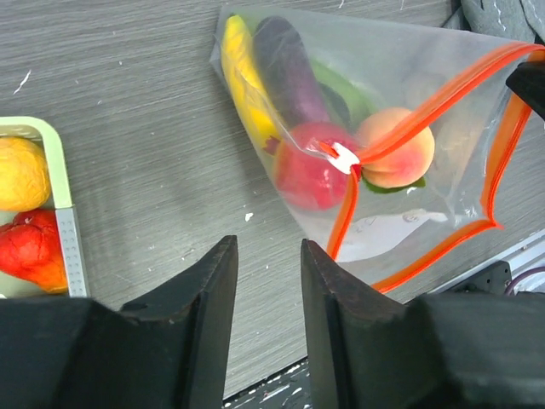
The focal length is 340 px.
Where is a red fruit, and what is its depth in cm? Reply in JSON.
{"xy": [309, 182], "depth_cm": 27.6}
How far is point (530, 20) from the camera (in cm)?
46.3
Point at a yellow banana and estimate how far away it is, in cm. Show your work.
Location: (252, 104)
Edges: (227, 20), (266, 151)
Apparent size = √((266 - 227)² + (151 - 20)²) = 137 px
Physical size ≈ 12.9 cm
Depth = focal length × physical size / apparent size = 340 × 12.9 / 137 = 32.0 cm
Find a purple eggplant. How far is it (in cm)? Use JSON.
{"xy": [288, 87], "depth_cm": 29.4}
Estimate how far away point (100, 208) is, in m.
0.319
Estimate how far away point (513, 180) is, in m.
0.519
